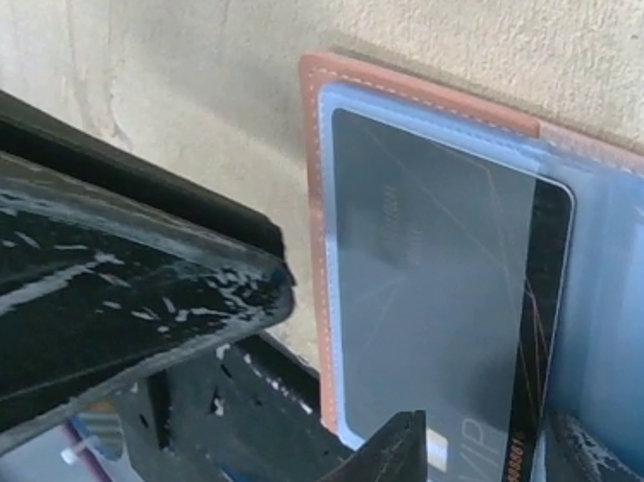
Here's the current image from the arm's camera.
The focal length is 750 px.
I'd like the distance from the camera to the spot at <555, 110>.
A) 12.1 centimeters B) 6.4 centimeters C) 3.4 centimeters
A)
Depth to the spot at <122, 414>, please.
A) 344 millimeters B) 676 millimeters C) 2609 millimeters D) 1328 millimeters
A)
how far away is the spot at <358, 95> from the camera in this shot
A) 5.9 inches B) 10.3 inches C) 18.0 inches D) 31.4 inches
A)
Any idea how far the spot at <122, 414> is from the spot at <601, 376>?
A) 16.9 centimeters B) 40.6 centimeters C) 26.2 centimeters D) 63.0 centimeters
C)
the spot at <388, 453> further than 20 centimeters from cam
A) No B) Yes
A)
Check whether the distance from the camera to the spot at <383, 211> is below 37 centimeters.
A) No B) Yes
B)
